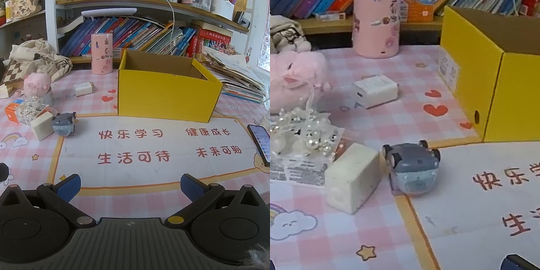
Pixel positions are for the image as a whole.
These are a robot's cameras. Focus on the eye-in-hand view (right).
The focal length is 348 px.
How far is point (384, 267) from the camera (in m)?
0.27
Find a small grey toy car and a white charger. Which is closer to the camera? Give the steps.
Small grey toy car: pixel (412, 166), depth ≈ 29.9 cm
White charger: pixel (375, 90), depth ≈ 45.2 cm
Compare the depths: 29.9 < 45.2
Closer to the camera: small grey toy car
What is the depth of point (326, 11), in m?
0.66
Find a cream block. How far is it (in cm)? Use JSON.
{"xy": [352, 177], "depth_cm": 29.3}
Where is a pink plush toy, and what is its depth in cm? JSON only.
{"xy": [284, 80], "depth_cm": 32.0}
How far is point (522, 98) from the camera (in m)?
0.38
